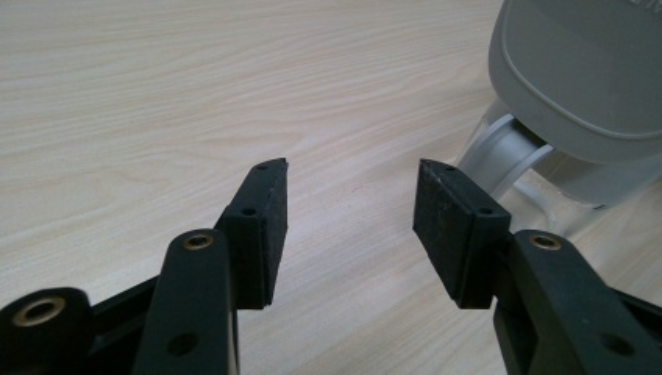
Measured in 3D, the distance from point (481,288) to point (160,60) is 29.3 centimetres.
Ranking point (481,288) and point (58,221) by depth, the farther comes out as point (58,221).
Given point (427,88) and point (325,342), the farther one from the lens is point (427,88).
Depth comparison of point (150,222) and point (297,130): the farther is point (297,130).
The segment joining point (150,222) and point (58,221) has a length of 4.5 centimetres.
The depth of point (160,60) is 27.7 centimetres.
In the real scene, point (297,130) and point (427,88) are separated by 14.1 centimetres, point to point.
